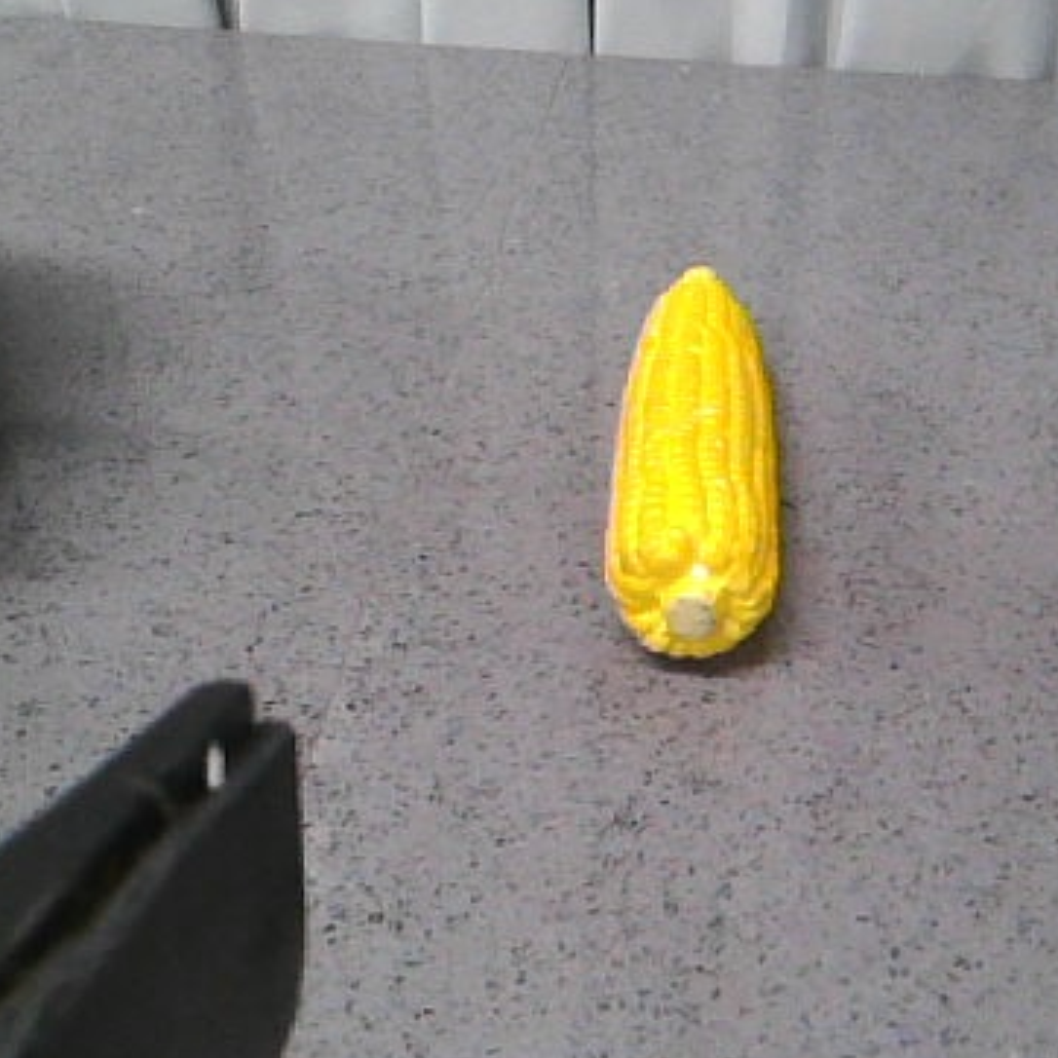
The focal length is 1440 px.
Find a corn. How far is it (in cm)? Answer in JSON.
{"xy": [691, 536], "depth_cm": 38.4}
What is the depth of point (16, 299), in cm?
55.3
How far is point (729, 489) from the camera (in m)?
0.397
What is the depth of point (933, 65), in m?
0.752
